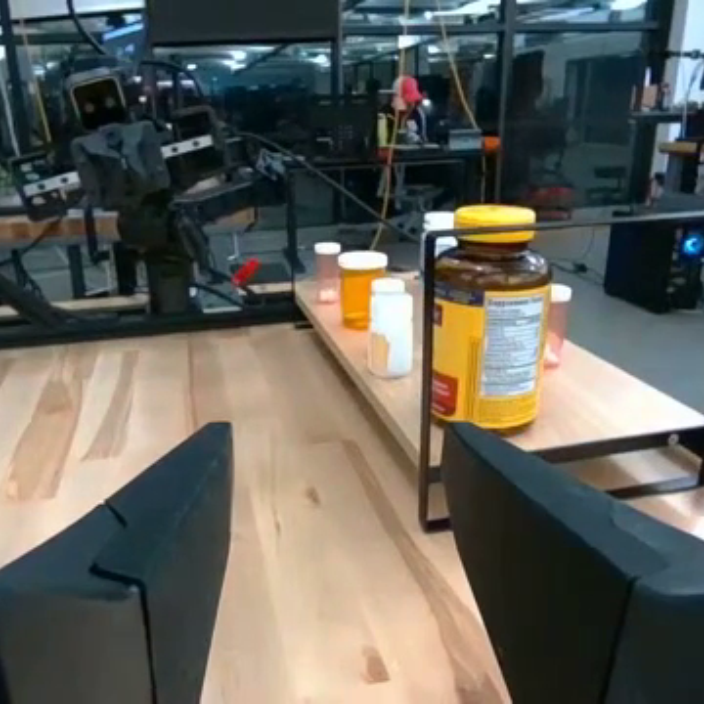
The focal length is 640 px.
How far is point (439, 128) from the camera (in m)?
4.007
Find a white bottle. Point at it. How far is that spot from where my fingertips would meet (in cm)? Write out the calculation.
Where the fingertips would meet: pixel (358, 456), depth ≈ 10.9 cm
White bottle: pixel (390, 335), depth ≈ 48.0 cm
Forward = object depth - fingertip depth = 48.0 - 10.9 = 37.1 cm
Right of the fingertips ≈ 6.0 cm
Down from the fingertips ≈ -2.8 cm
Straight-line distance = sqrt(forward^2 + right^2 + down^2) = sqrt(37.1^2 + 6.0^2 + (-2.8)^2) = 37.7 cm
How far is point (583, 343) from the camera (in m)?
2.789
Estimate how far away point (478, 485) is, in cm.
9.3
